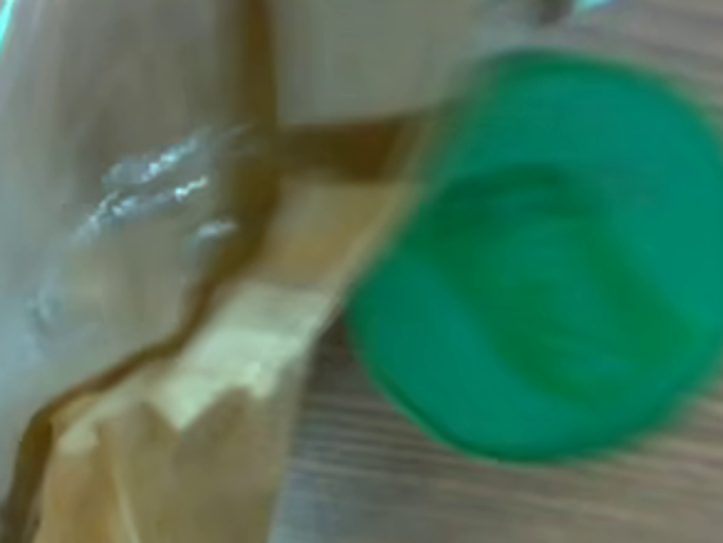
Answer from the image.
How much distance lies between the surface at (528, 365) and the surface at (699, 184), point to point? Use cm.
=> About 3.8 centimetres
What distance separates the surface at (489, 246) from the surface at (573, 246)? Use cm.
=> About 1.3 centimetres
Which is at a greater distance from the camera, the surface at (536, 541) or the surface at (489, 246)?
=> The surface at (536, 541)
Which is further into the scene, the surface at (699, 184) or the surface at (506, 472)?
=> The surface at (506, 472)
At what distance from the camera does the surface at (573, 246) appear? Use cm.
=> About 12.6 centimetres
